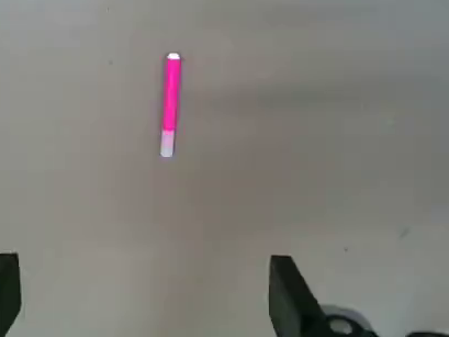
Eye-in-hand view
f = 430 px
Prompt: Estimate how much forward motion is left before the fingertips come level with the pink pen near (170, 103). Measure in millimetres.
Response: 383

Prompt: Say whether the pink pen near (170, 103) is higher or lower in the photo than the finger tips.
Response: higher

